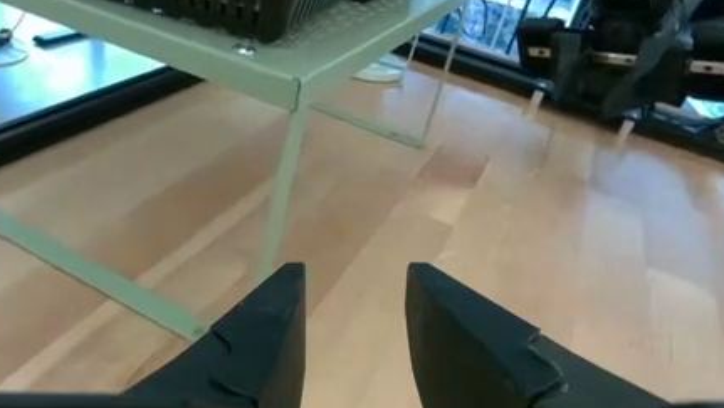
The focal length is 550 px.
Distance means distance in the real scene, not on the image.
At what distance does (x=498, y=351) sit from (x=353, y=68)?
180 mm

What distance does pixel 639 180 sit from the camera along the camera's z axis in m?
0.572

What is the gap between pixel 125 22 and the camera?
0.669 feet

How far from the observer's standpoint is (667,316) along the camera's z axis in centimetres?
39.0

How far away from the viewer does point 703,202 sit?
564 millimetres

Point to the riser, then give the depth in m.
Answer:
[266,69], 0.191 m

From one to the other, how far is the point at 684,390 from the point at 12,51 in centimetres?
273.7

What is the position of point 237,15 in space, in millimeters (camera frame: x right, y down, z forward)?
(-49, -73, 205)

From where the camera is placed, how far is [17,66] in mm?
2145

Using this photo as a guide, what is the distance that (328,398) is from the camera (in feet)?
0.867

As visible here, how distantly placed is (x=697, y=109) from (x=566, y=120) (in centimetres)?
18.4

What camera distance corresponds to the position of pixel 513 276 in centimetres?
38.6

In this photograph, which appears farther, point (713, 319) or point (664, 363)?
point (713, 319)

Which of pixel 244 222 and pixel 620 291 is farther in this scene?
pixel 620 291

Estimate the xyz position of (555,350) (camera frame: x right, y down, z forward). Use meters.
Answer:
(0.025, 0.019, 0.074)

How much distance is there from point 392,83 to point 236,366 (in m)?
0.613

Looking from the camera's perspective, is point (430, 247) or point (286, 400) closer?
point (286, 400)

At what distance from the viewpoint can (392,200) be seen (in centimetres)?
43.2
